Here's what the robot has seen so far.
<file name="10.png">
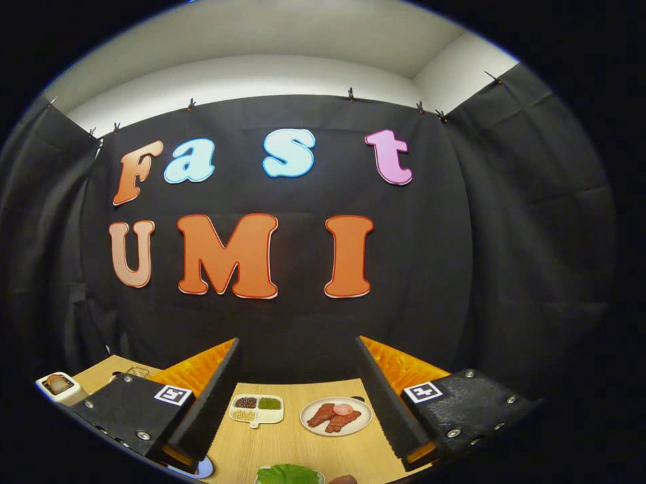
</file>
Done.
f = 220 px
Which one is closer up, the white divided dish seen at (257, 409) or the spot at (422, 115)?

the white divided dish seen at (257, 409)

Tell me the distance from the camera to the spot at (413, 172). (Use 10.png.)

32.2 inches

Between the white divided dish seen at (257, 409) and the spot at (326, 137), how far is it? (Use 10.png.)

43.8 inches

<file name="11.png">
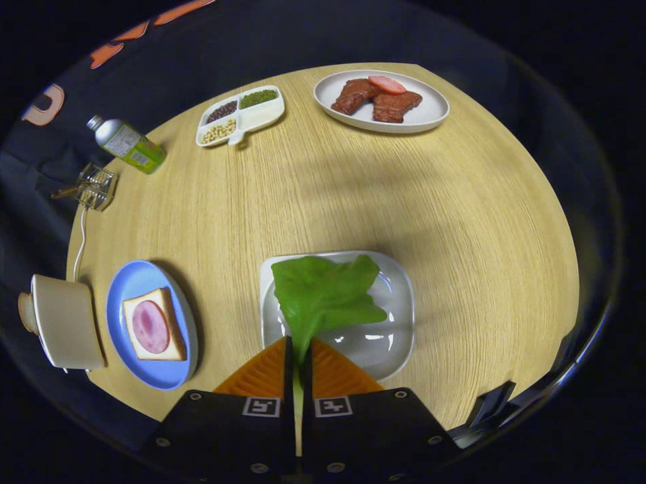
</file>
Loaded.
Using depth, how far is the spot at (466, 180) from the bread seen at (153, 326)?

16.8 inches

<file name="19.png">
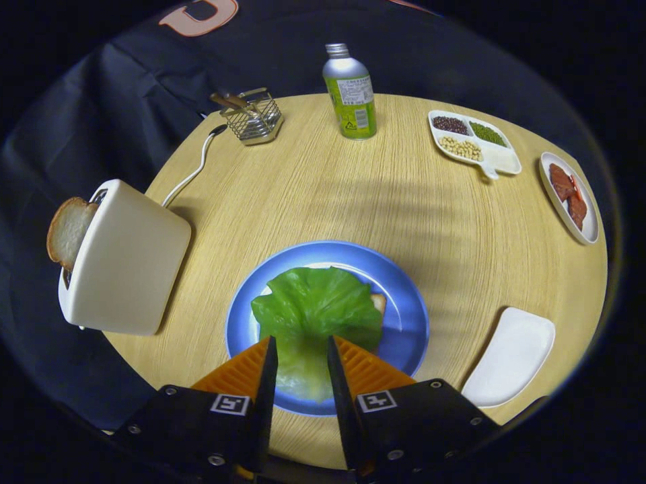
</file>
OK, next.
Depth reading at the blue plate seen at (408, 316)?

7.5 inches

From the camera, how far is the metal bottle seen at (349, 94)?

9.1 inches

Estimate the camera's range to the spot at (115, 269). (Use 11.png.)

10.4 inches

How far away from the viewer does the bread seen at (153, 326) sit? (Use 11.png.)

7.6 inches

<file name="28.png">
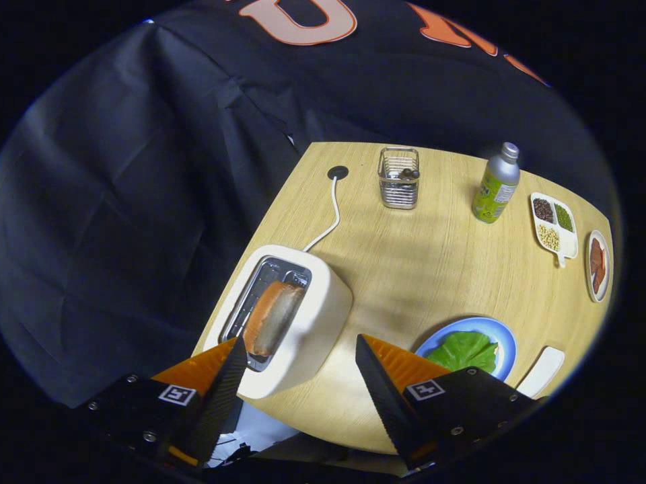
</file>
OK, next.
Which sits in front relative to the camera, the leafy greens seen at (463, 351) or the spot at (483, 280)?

the leafy greens seen at (463, 351)

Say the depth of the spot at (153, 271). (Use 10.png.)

26.2 inches

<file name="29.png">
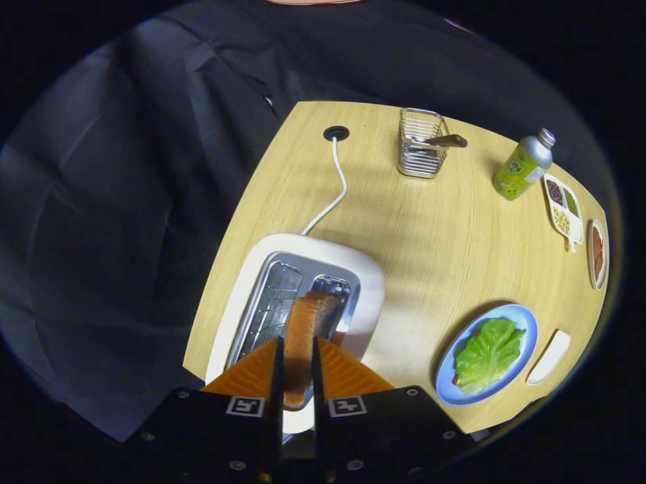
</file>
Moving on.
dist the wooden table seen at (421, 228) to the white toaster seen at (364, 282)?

8.9 inches

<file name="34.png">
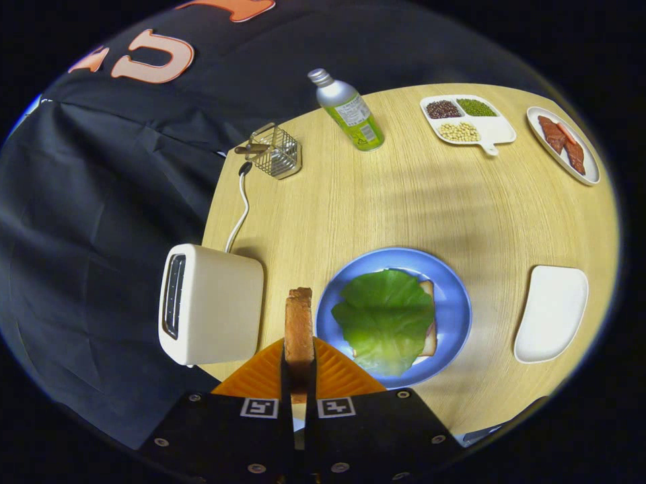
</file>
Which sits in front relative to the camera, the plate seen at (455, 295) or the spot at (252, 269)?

the plate seen at (455, 295)

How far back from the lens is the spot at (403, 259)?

10.7 inches

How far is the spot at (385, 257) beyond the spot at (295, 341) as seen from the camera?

6.8 inches

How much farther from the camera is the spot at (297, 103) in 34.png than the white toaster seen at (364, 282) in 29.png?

16.4 inches

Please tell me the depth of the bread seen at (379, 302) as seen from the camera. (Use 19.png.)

7.9 inches

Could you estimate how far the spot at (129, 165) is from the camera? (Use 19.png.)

23.0 inches

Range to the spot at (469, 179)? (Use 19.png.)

10.1 inches

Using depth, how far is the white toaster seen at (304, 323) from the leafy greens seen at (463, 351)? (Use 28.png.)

10.6 inches

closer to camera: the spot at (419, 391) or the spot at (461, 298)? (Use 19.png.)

the spot at (419, 391)

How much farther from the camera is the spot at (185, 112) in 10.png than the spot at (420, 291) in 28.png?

15.4 inches

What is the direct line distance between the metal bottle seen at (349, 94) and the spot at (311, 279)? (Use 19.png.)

11.0 inches

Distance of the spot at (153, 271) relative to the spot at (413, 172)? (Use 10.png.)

44.6 inches

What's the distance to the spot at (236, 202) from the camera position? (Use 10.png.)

28.0 inches

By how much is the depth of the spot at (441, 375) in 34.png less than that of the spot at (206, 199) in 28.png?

20.8 inches

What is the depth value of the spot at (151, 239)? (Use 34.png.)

27.3 inches

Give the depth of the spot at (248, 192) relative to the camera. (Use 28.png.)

35.9 inches

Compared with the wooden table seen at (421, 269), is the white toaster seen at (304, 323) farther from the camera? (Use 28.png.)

nope

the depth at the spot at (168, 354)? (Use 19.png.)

9.7 inches

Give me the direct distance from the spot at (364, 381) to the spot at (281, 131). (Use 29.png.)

23.3 inches

